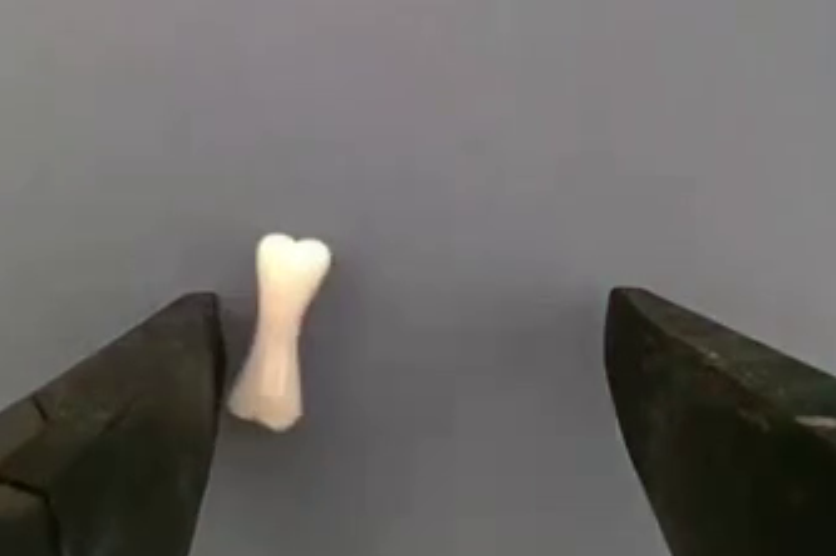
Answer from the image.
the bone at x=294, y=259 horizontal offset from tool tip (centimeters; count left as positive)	1.6
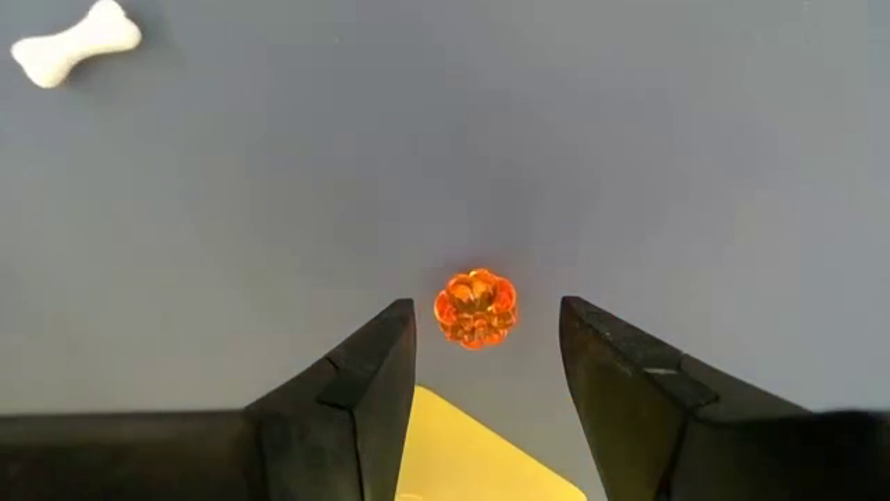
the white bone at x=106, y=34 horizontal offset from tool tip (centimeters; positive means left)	8.1
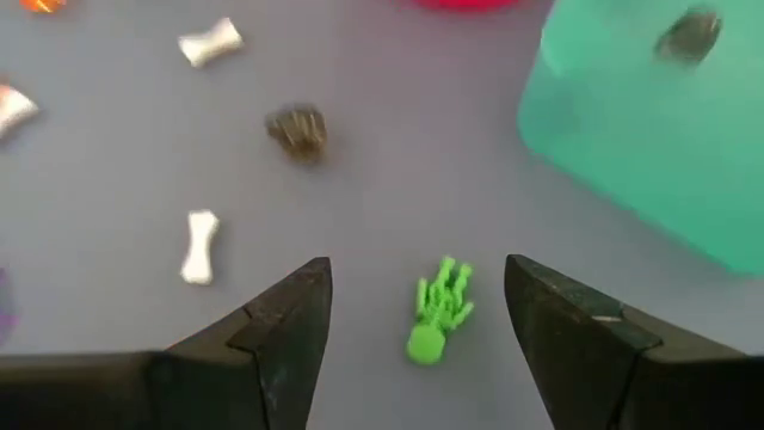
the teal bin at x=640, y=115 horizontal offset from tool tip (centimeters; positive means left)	-10.0
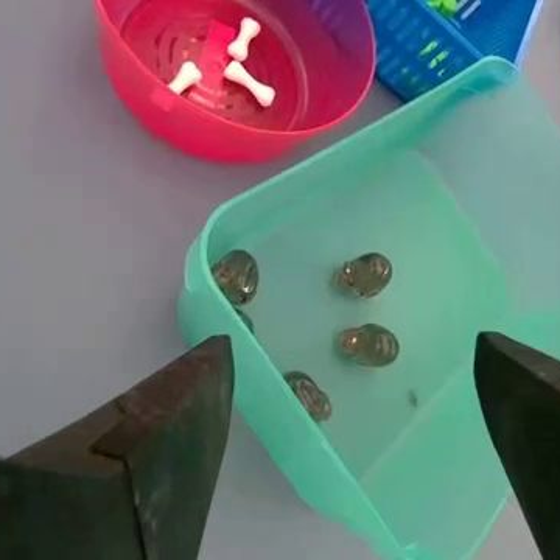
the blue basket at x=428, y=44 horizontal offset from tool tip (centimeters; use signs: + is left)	-4.8
